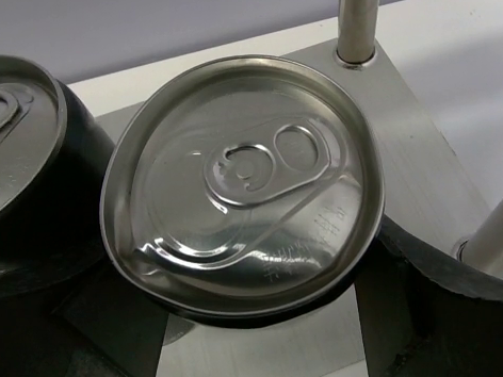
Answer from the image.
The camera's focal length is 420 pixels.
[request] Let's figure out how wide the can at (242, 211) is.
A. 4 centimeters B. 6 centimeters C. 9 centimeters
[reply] B
